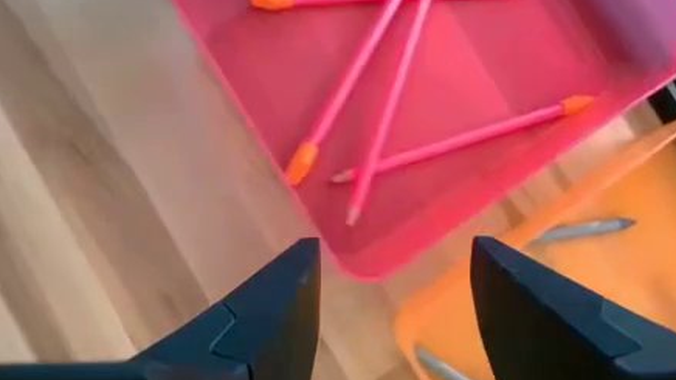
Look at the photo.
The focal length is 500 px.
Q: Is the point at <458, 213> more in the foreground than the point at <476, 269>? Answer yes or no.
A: no
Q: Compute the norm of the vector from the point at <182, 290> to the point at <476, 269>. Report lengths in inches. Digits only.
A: 8.6
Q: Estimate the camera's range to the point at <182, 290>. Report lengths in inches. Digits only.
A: 11.1
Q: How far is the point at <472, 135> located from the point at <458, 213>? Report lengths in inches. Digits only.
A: 2.0
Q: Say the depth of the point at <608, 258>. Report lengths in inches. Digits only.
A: 12.7
